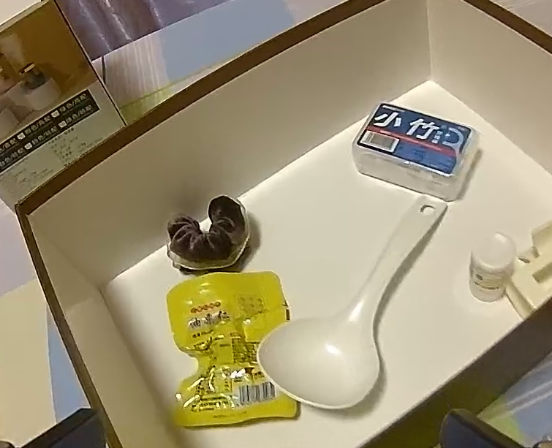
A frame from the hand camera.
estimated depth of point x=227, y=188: 41.8 cm
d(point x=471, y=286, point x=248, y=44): 35.3 cm
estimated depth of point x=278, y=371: 31.1 cm
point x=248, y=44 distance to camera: 55.4 cm
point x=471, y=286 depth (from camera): 33.5 cm
